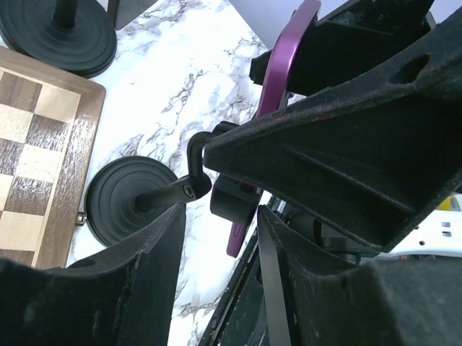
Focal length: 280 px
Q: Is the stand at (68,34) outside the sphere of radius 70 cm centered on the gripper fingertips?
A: no
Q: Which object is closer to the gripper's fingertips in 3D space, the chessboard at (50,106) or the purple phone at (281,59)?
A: the purple phone
